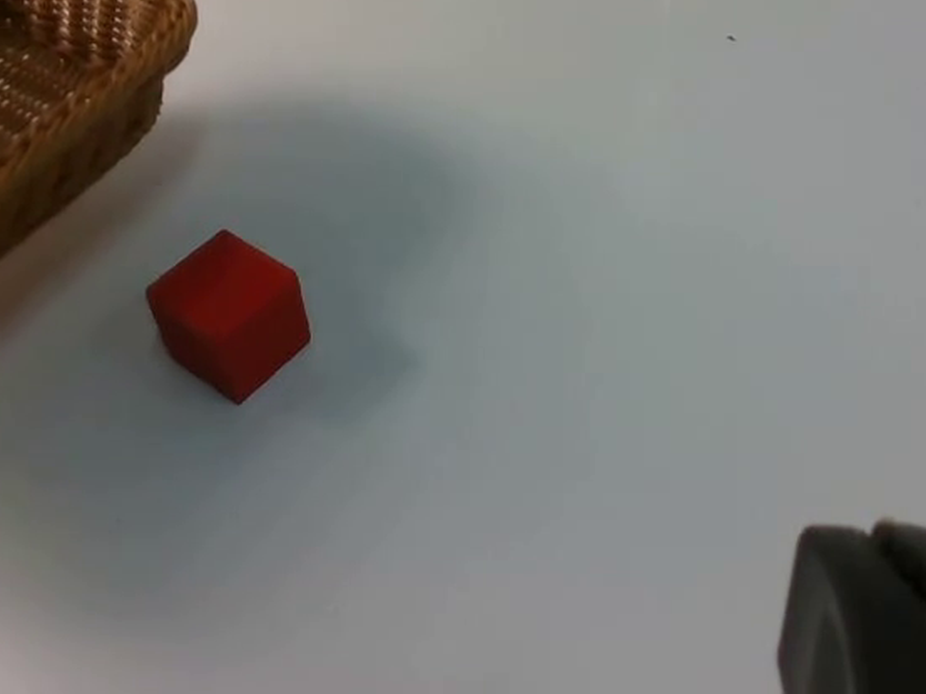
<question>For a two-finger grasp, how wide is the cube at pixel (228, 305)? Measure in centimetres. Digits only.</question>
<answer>7</answer>
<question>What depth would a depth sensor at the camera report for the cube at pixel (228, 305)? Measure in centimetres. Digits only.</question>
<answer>46</answer>
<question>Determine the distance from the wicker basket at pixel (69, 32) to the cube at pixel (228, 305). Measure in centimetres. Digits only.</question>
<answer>23</answer>
